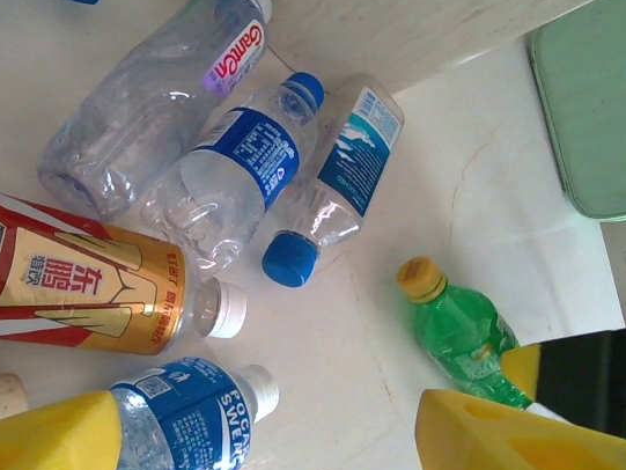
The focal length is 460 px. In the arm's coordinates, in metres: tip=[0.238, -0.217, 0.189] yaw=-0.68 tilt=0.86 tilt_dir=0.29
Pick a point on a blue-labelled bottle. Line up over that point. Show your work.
Blue-labelled bottle: at (319, 211)
Where the gripper would land: (86, 377)
Error right in the picture: about 0.118 m
Error up in the picture: about 0.094 m
Picture right, in the arm's axes = (cos(yaw), sin(yaw)) = (cos(-0.68), sin(-0.68)) = (0.778, -0.629)
Picture up, in the arm's axes = (-sin(yaw), cos(yaw)) = (0.629, 0.778)
Move = error right * picture right + error up * picture up = 0.118 * (0.778, -0.629) + 0.094 * (0.629, 0.778) = (0.151, -0.001) m
Goal = tip + move = (0.238, -0.217) + (0.151, -0.001) = (0.389, -0.218) m
Distance to move = sqrt(0.151^2 + (-0.001)^2) = 0.151 m
Lined up before the move (within 0.02 m)? 0.151 >= 0.02, so no
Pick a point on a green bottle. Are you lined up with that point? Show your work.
Green bottle: at (461, 329)
Where the gripper would land: (86, 377)
Error right in the picture: about 0.247 m
Error up in the picture: about 0.025 m
Picture right, in the arm's axes = (cos(yaw), sin(yaw)) = (cos(-0.68), sin(-0.68)) = (0.778, -0.629)
Picture up, in the arm's axes = (-sin(yaw), cos(yaw)) = (0.629, 0.778)
Move = error right * picture right + error up * picture up = 0.247 * (0.778, -0.629) + 0.025 * (0.629, 0.778) = (0.208, -0.136) m
Goal = tip + move = (0.238, -0.217) + (0.208, -0.136) = (0.446, -0.353) m
Distance to move = sqrt(0.208^2 + (-0.136)^2) = 0.249 m
Lined up (within 0.02 m)? 0.249 >= 0.02, so no
